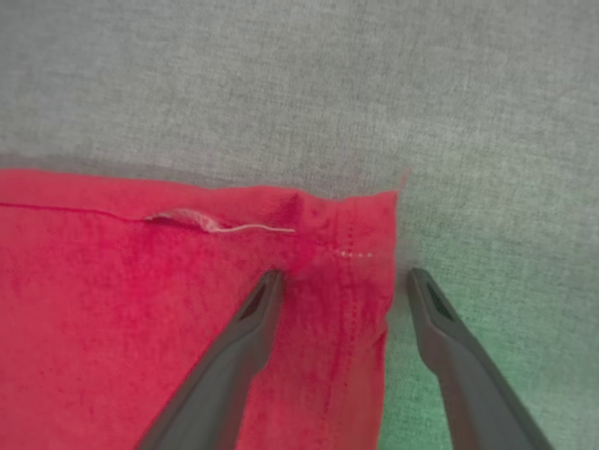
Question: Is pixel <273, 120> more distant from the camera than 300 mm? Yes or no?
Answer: No.

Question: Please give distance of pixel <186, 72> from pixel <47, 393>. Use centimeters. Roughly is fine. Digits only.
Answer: 13

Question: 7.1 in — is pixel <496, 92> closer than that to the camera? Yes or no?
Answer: Yes.

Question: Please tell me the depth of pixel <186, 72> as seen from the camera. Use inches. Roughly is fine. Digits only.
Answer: 5

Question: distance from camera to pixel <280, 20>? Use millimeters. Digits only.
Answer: 124

